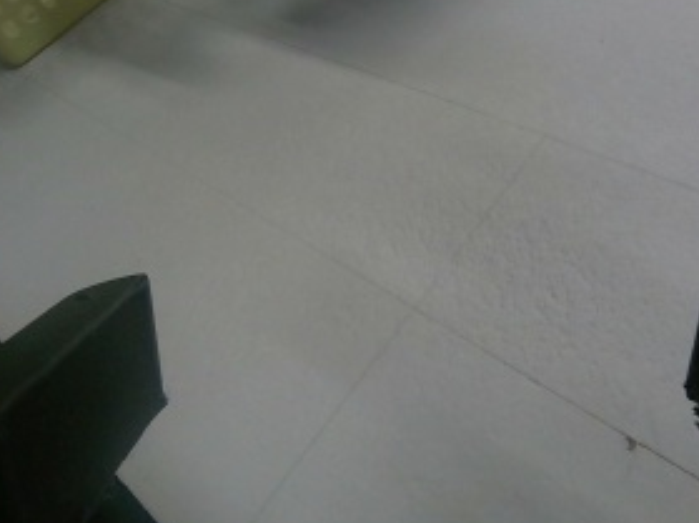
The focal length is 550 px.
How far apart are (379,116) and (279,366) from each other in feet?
0.408

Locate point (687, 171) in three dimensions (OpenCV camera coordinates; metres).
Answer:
(0.126, -0.034, 0.196)

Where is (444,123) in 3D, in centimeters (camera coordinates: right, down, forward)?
(4.2, -6.1, 24.0)

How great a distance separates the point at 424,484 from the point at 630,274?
9.9 cm

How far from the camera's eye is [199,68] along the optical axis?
0.306 meters

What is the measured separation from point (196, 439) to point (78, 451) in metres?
0.130

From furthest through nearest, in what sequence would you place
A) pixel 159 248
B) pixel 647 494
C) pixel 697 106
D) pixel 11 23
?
1. pixel 11 23
2. pixel 159 248
3. pixel 697 106
4. pixel 647 494

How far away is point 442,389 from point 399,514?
0.134 feet

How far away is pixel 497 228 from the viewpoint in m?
0.206

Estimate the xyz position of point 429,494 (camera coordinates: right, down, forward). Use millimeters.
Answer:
(25, 71, 165)

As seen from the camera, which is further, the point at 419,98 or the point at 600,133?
the point at 419,98

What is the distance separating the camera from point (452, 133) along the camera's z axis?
0.236 m

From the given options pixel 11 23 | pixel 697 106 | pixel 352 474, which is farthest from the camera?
pixel 11 23

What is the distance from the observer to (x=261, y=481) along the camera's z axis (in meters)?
0.181

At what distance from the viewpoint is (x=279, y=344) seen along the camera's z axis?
0.205 metres

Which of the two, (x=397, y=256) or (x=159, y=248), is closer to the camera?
(x=397, y=256)

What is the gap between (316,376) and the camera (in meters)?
0.195

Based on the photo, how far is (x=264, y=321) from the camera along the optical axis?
0.696 ft

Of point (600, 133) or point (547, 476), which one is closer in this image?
point (547, 476)

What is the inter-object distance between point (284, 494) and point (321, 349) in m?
0.050

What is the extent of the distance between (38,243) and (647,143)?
0.275m

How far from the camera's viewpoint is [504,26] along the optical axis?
26.2 cm

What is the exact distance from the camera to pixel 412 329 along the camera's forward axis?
19.4 centimetres
